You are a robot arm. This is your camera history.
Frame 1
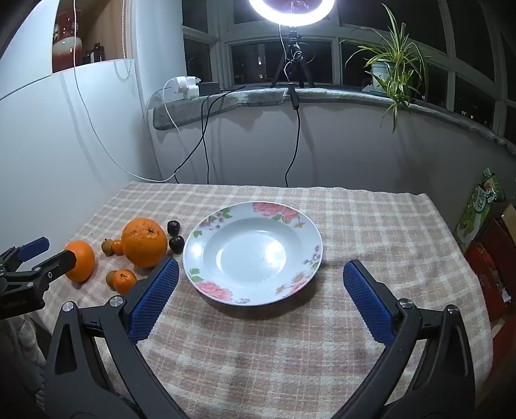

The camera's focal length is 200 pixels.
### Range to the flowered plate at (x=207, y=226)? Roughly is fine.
Approximately 11 inches.

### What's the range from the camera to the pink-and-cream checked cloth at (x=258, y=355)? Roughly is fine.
Approximately 6 inches.

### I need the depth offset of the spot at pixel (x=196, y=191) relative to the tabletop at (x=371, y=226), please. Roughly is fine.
Approximately 5 inches.

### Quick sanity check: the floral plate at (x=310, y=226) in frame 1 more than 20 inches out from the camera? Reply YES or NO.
NO.

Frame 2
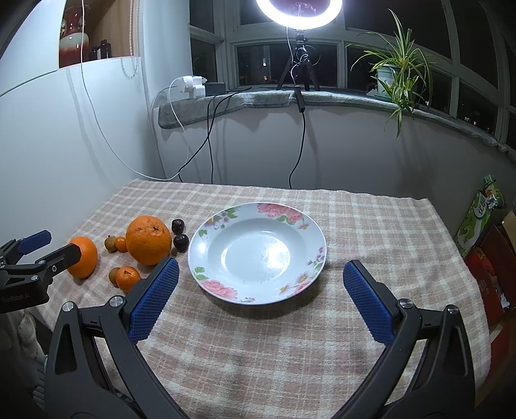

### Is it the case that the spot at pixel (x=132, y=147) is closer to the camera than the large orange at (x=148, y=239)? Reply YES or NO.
NO.

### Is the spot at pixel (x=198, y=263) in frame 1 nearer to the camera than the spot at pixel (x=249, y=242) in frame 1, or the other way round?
The spot at pixel (x=198, y=263) in frame 1.

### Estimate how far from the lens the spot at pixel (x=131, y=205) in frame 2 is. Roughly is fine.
Approximately 16 inches.

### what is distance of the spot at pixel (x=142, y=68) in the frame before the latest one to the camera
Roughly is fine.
Approximately 18 inches.

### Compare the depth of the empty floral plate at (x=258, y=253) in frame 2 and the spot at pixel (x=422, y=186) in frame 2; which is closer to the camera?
The empty floral plate at (x=258, y=253) in frame 2.

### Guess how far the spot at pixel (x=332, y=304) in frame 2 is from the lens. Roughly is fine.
Approximately 8 inches.

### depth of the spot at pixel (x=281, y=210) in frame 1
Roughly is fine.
Approximately 12 inches.

